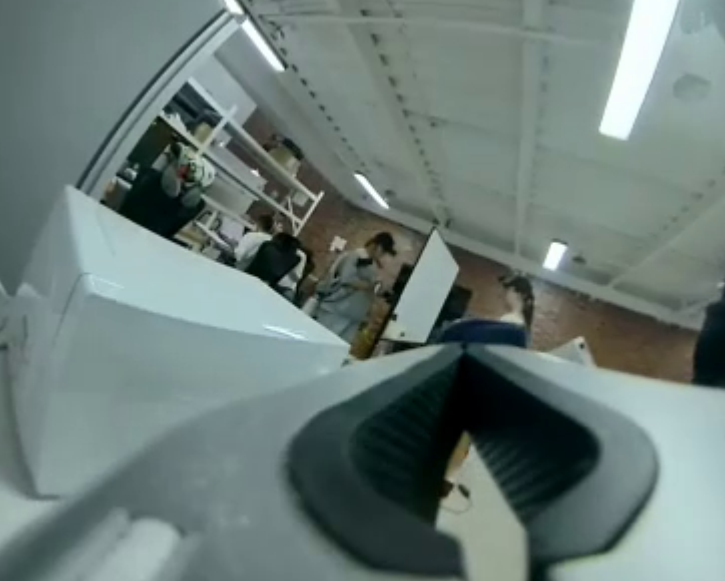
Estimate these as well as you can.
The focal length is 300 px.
Q1. Ranking the spot at (311, 181) and the spot at (359, 87) by distance from the camera, which comes out farther? Tell me briefly.
A1. The spot at (311, 181).

Q2. What's the range from the camera to the spot at (465, 145)? Tell me briefly.
A2. The camera is 8.7 ft from the spot at (465, 145).

Q3. If I'm looking through this camera, how far away is the spot at (193, 157)? Tell me briefly.
A3. It's 5.3 ft away.

Q4. Along the viewing direction, how far away is the spot at (239, 201)? Tell me briefly.
A4. That's 15.4 ft.

Q5. how about the spot at (357, 41), is it farther than 10 ft from the camera
A5. Nope

Q6. what depth is the spot at (673, 255) at
Tell me briefly.
A6. 7.4 ft, roughly.

Q7. Length of the straight line joining the spot at (311, 181) and the spot at (673, 255)? Tell me briefly.
A7. Approximately 18.4 ft.

Q8. Estimate how far the spot at (359, 87) lies from the spot at (239, 201) in the physical scene. Tell me briefly.
A8. Roughly 9.3 ft in a straight line.

